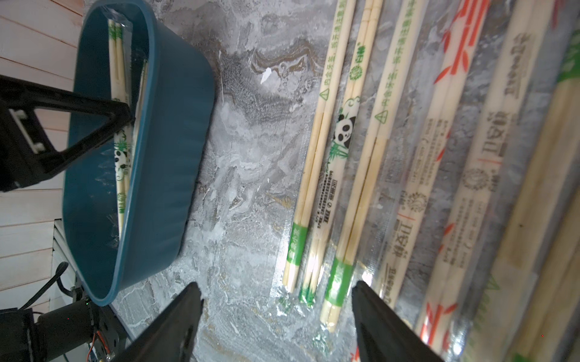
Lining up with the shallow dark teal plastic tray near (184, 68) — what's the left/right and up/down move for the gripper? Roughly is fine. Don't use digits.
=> seven centimetres to the left, then nine centimetres up
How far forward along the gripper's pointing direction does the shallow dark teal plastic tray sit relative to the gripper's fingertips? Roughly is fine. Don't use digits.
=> eleven centimetres
